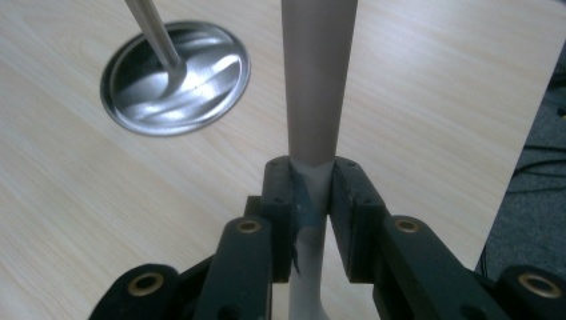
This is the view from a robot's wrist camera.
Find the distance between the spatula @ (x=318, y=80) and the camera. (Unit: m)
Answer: roughly 0.067 meters
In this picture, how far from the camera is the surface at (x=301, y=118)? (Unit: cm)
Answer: roughly 7.5 centimeters
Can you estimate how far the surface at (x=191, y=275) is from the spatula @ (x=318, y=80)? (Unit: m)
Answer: roughly 0.052 meters
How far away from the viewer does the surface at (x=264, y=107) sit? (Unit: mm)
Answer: roughly 275 millimeters
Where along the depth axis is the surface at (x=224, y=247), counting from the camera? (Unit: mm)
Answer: roughly 62 millimeters
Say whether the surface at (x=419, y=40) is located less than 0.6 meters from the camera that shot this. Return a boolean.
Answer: true
